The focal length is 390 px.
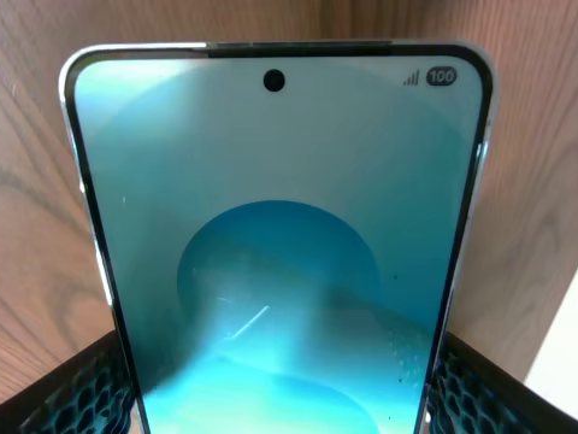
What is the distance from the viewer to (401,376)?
0.09 meters

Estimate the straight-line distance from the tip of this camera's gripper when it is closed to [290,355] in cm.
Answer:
0.9

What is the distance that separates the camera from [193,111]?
6.8cm

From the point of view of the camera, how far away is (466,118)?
0.220 feet

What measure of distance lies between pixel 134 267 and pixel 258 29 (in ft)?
0.58

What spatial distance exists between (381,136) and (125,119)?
45mm

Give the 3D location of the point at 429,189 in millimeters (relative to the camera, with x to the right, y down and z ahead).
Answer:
(26, -5, 72)

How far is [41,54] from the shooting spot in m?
0.18

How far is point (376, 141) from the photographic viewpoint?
69 millimetres

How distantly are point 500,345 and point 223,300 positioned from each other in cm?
75.6

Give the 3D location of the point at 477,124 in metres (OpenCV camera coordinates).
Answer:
(0.032, -0.016, 0.068)

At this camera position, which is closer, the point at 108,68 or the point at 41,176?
the point at 108,68

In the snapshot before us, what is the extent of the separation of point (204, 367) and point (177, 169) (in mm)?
47

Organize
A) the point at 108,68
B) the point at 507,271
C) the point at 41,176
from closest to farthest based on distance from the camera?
1. the point at 108,68
2. the point at 41,176
3. the point at 507,271

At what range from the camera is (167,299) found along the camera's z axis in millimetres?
82

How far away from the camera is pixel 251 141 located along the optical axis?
0.07 meters

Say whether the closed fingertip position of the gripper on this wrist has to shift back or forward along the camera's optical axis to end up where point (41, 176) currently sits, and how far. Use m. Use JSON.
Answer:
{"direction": "forward", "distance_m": 0.120}

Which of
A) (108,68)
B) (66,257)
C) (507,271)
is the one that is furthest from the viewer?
(507,271)

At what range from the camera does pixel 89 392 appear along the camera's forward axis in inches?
2.64

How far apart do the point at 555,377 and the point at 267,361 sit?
93.4cm

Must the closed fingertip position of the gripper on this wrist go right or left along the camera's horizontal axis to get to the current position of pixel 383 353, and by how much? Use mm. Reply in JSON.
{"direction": "right", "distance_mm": 25}

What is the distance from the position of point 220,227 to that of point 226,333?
0.03 meters

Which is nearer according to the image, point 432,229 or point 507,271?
point 432,229

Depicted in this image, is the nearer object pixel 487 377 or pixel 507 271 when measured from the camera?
pixel 487 377

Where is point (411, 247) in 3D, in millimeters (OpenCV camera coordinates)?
(24, 6, 77)

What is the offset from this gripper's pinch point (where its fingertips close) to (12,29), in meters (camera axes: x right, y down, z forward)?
(-0.121, -0.119, 0.076)

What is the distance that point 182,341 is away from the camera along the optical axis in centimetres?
8.6
